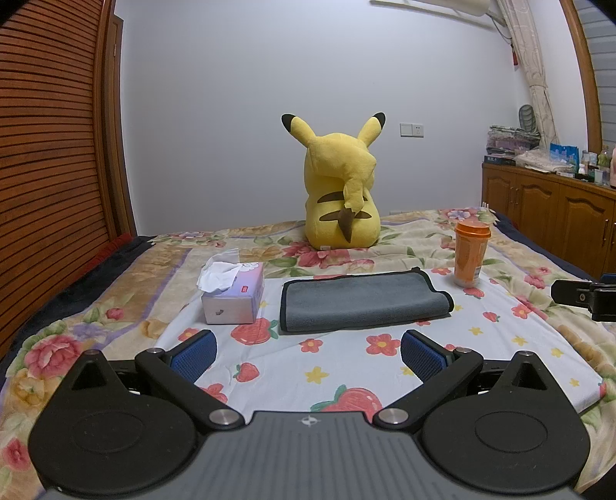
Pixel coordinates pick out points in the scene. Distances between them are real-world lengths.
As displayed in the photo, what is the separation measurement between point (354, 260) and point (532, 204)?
1.358 meters

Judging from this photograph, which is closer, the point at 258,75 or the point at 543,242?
the point at 543,242

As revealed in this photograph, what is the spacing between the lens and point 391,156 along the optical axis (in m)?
1.732

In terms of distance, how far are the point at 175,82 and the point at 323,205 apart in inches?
59.20

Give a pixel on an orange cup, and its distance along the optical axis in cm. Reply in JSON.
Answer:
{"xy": [471, 254], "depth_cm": 52.2}

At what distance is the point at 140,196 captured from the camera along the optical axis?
170.2 cm

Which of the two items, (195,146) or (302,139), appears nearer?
(302,139)

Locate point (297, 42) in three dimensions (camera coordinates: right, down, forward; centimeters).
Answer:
(-8.9, -141.7, 140.9)

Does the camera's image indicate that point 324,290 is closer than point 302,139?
Yes

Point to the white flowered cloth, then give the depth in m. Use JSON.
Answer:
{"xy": [347, 369], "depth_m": 0.362}

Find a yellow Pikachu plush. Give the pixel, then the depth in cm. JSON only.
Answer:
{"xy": [343, 196], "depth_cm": 81.3}

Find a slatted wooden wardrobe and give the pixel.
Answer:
[50, 154]

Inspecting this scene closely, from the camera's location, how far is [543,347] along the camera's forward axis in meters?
0.335

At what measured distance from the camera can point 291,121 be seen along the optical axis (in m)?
0.882

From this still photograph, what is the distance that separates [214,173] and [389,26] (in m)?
1.573

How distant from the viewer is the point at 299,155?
1699 mm

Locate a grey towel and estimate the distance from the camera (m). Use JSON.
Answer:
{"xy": [362, 300], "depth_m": 0.509}

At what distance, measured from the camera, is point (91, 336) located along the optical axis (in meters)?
0.398

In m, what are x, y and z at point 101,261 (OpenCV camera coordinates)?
(-0.622, -0.014, 0.688)

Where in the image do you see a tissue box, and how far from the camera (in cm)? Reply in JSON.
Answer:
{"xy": [235, 294], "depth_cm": 46.1}

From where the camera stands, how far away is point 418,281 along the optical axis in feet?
1.851

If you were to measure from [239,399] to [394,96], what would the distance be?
1.897 m

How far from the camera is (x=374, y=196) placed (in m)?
1.833
